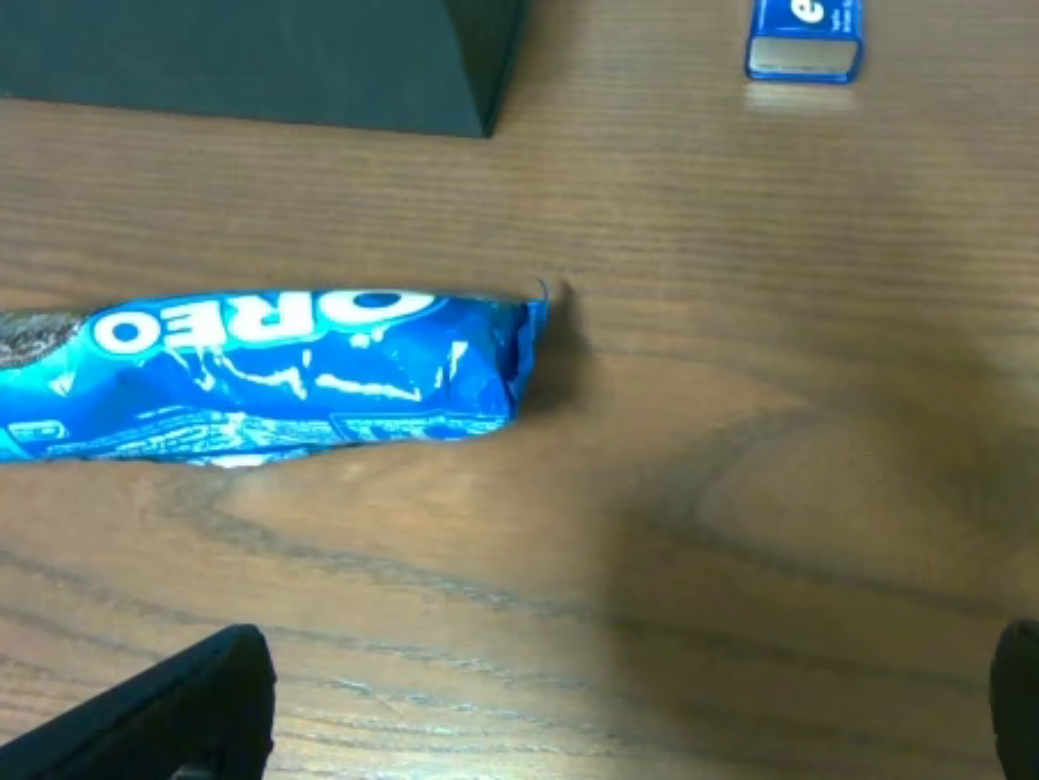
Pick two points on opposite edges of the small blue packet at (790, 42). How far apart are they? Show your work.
True size ≈ 3.8 cm
Endpoints: (748, 42), (863, 42)
Size in the image = 863 − 748 = 115 px
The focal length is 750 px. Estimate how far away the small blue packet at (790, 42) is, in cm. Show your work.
Depth = focal length × true size ÷ size in the image = 750 × 3.8 ÷ 115 = 24.8 cm
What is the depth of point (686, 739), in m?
0.186
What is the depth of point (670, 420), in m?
0.219
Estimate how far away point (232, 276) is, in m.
0.246
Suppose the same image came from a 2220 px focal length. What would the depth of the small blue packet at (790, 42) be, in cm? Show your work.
Depth = focal length × true size ÷ size in the image = 2220 × 3.8 ÷ 115 = 73.4 cm
